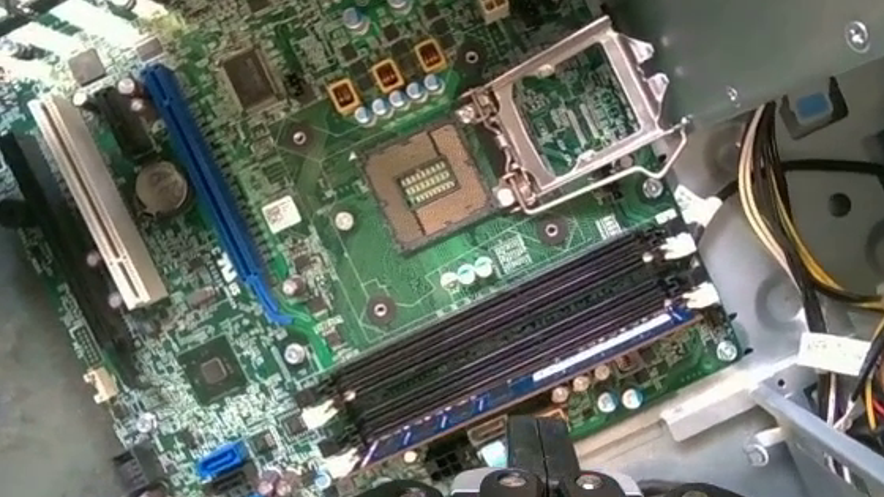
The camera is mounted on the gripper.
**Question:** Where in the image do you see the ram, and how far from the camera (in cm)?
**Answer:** column 532, row 376, 22.5 centimeters

